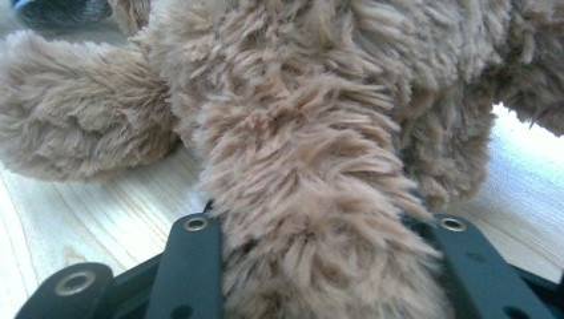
far object the point at 562,239 vs the point at 225,88: The point at 562,239.
the bear at 313,219 depth value: 66 millimetres.
distance between the bear at 313,219 and the point at 562,239: 125 millimetres.
the point at 224,247 distance from the point at 305,80: 47 millimetres.
